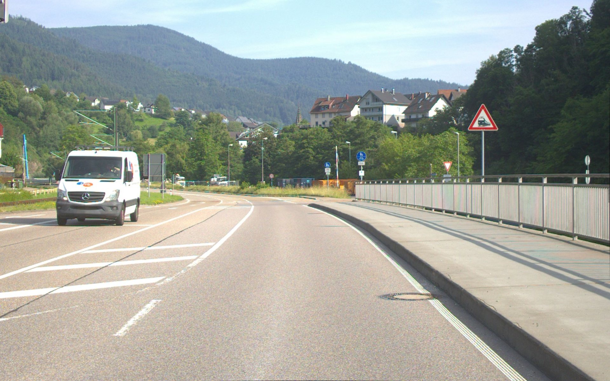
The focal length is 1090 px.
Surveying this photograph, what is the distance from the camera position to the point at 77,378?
8116 millimetres

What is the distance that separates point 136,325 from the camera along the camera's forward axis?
10.8 meters

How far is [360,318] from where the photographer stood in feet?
37.8

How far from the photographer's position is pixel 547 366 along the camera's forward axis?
8.44 metres

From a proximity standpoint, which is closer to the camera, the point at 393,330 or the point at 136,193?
the point at 393,330

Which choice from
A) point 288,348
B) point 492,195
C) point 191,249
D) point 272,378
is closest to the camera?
point 272,378

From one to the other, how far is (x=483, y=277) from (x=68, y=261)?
773 centimetres

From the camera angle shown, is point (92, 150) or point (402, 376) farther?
point (92, 150)

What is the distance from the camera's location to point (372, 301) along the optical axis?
516 inches

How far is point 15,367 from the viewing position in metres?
8.61

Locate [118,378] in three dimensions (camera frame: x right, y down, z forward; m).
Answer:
(-1.37, 1.42, 8.08)

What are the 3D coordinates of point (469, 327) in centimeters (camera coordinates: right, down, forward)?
(167, 141, 1094)

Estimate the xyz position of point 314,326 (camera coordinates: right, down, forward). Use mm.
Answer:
(118, 1396, 10905)

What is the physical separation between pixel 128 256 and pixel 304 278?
4929 millimetres

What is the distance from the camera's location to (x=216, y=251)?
2093cm

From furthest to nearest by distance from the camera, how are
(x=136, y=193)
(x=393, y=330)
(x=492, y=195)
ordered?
(x=136, y=193)
(x=492, y=195)
(x=393, y=330)

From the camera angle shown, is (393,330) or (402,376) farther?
(393,330)

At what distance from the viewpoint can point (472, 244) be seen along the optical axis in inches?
778

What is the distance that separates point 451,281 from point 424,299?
3.58ft

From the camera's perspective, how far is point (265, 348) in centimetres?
952

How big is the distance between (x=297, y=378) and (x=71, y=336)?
281 centimetres

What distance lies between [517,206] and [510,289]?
1335 cm

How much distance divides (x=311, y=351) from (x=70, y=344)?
2198 mm
